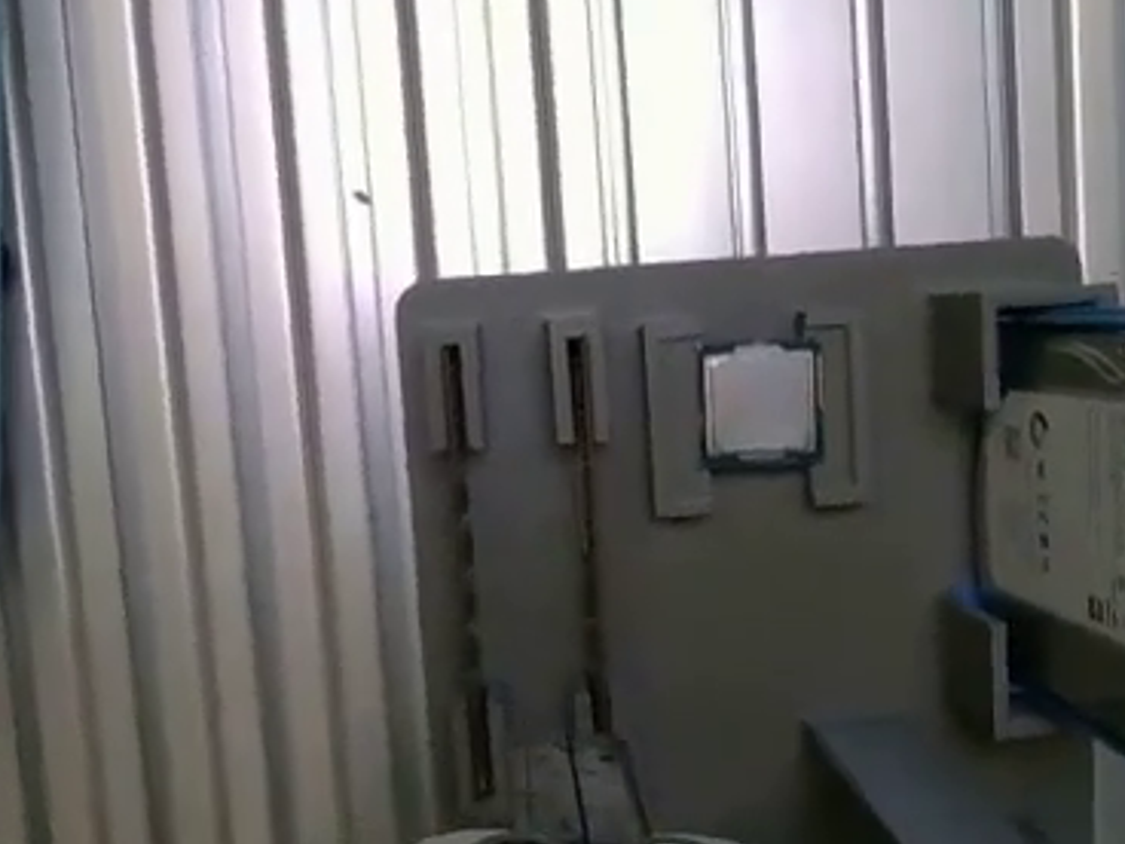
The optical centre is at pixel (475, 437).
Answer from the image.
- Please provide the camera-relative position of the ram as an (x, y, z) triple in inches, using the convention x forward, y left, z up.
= (14.6, 0.0, -1.7)
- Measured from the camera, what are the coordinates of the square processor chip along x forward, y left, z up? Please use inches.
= (13.9, -3.2, 0.4)
